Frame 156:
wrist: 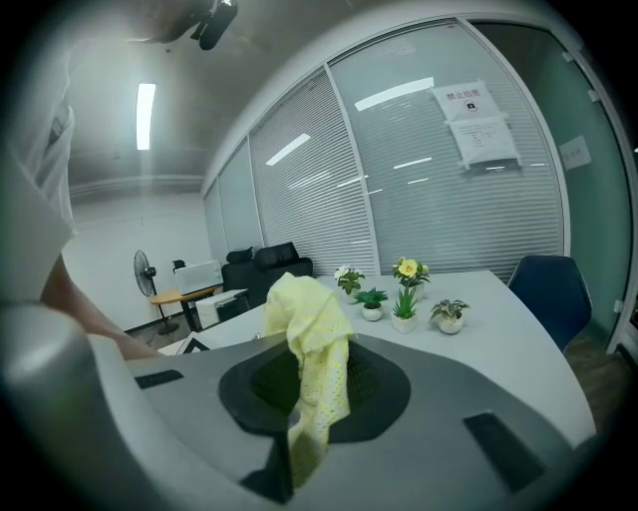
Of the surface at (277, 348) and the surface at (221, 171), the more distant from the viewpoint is the surface at (221, 171).
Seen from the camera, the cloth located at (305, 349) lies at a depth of 82 millimeters.
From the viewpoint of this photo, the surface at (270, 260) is 1142 millimeters away.
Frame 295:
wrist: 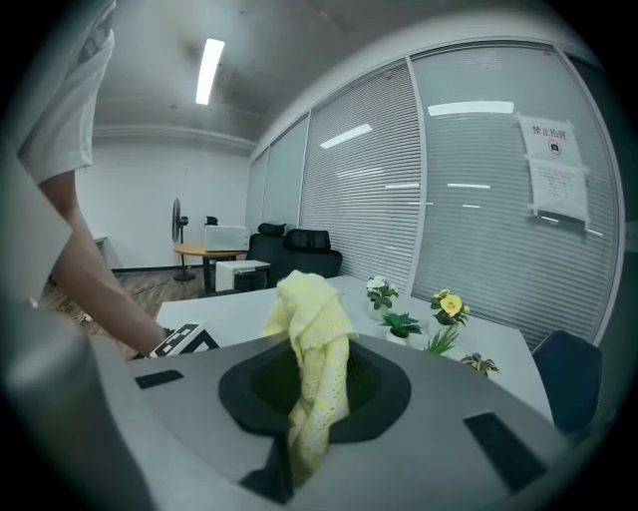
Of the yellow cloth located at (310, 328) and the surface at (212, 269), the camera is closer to the yellow cloth located at (310, 328).
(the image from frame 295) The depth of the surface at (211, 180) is 2702 millimeters.
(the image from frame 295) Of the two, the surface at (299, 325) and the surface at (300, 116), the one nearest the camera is the surface at (299, 325).
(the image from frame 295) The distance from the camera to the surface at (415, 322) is 348 millimeters.
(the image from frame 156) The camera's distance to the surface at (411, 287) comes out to 437 millimeters.
